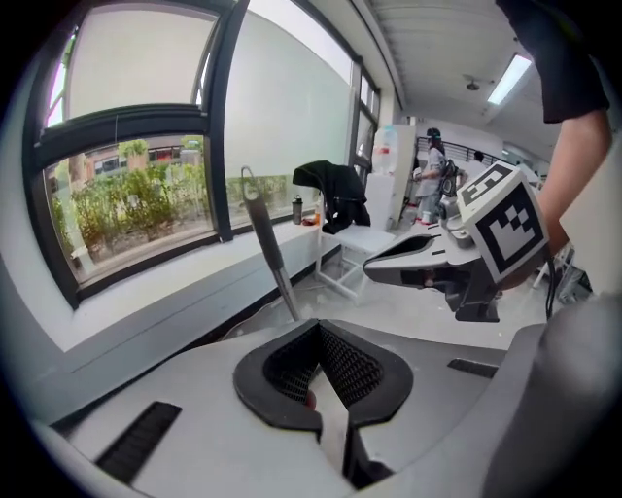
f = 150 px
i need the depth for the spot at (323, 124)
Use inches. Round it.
45 in
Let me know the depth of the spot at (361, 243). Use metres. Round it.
0.80 m
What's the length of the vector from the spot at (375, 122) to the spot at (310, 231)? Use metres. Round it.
2.36 m
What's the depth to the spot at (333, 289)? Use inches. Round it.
41 in
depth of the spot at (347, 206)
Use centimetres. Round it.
96 cm
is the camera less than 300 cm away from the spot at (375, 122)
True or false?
True
